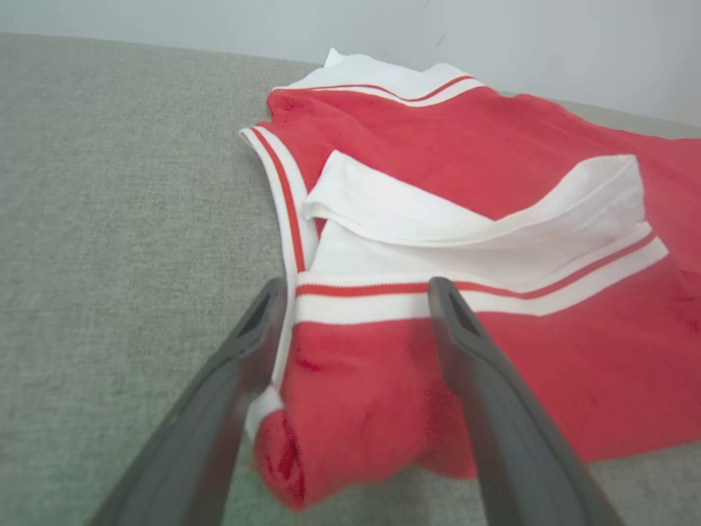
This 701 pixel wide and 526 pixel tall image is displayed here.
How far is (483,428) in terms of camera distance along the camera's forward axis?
6.8 cm

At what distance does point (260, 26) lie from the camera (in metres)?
0.420

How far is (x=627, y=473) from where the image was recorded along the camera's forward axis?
0.126 m

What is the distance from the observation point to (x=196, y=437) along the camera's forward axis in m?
0.062

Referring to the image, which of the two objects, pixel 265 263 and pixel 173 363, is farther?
pixel 265 263

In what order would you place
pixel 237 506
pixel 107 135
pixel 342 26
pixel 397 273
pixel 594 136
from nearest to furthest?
pixel 237 506
pixel 397 273
pixel 107 135
pixel 594 136
pixel 342 26

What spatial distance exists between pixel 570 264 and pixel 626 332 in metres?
0.037

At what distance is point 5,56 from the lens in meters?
0.231

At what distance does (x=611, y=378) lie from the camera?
0.132 m

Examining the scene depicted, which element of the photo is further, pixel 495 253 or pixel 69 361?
pixel 495 253

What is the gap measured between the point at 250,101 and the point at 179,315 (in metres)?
0.167

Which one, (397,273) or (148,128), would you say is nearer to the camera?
(397,273)

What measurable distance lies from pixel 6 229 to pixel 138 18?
375mm

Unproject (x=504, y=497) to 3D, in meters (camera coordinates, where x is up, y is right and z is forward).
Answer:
(-0.041, 0.027, 0.059)

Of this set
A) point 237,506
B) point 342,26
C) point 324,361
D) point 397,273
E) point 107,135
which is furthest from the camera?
point 342,26

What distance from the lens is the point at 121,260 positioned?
0.133 metres

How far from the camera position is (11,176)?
0.151 m

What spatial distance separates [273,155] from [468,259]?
0.103m

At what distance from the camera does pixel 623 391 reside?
128 millimetres

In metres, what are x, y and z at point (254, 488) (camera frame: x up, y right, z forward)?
(-0.065, -0.027, 0.097)

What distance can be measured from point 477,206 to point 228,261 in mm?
127

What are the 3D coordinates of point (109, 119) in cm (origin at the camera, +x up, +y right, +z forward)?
(7.8, -13.0, 19.2)

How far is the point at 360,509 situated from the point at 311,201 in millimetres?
111
